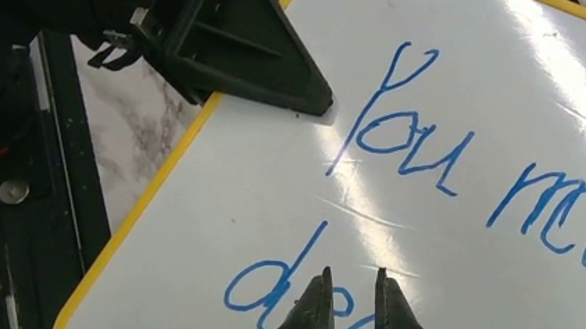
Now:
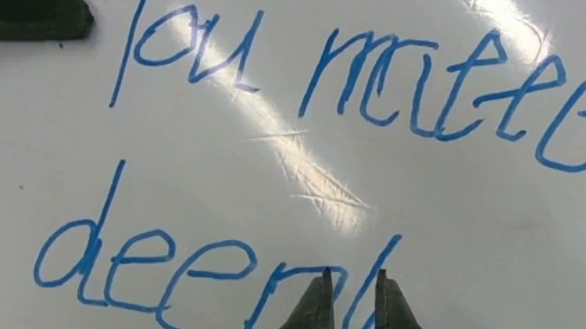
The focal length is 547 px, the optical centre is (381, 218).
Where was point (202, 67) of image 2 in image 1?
[412, 163]
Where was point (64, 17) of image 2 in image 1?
[312, 97]
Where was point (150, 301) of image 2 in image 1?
out of view
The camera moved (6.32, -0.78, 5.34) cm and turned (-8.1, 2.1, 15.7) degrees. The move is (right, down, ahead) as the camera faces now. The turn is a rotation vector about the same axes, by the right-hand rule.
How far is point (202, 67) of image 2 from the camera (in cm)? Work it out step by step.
Same point in image 1: (412, 163)
Lens distortion: small
Corrected for the turn = (412, 163) rotated by (8.1, -2.1, -15.7) degrees = (366, 80)
Parallax in x = 366 - 202 = 164 px
Pixels from centre = 366 - 381 = -15 px
Depth = (focal length × move right - pixels from centre × move ahead) / parallax = (547 × 6.32 - (-15) × 5.34) / 164 = (3457.04 - (-80.1)) / 164 = 3537.14 / 164 = 21.6 cm
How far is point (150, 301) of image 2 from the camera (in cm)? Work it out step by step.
Same point in image 1: out of view, so can't triangulate
Depth by eye ≈ 20.4 cm
